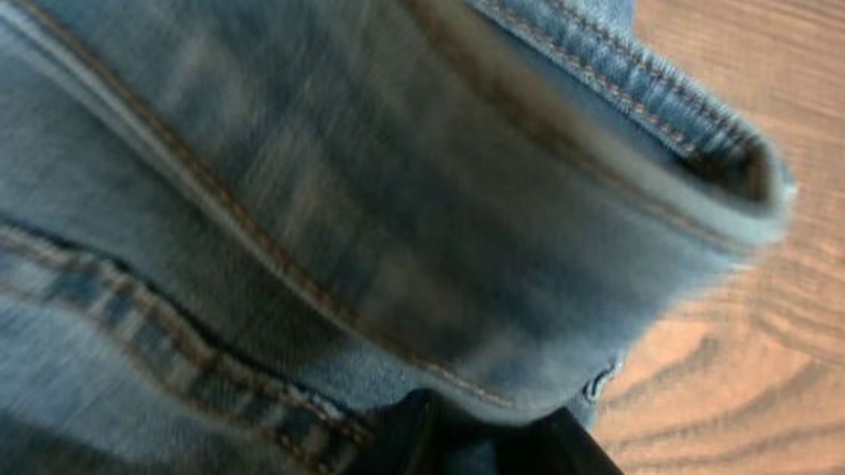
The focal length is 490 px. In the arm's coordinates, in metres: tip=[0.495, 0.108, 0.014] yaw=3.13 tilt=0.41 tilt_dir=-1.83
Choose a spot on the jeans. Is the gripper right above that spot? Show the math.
Jeans: pixel (372, 187)
Going straight down, the gripper lands at: (481, 415)
Error right in the image: about -0.024 m
Error up in the image: about 0.045 m
Image right, in the arm's axes = (cos(yaw), sin(yaw)) = (cos(3.13), sin(3.13)) = (-1.000, 0.012)
Image up, in the arm's axes = (-sin(yaw), cos(yaw)) = (-0.012, -1.000)
Move = error right * image right + error up * image up = -0.024 * (-1.000, 0.012) + 0.045 * (-0.012, -1.000) = (0.023, -0.045) m
Goal = tip + move = (0.495, 0.108) + (0.023, -0.045) = (0.518, 0.063) m
Length of the move = sqrt(0.023^2 + (-0.045)^2) = 0.051 m
Lined up (within 0.02 m)? 0.051 >= 0.02, so no
